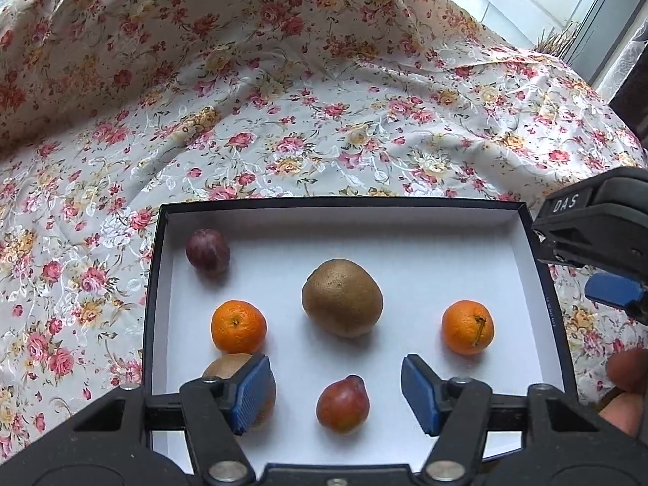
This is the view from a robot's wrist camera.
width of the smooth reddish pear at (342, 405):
0.04 m
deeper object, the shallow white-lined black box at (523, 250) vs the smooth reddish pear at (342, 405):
The shallow white-lined black box
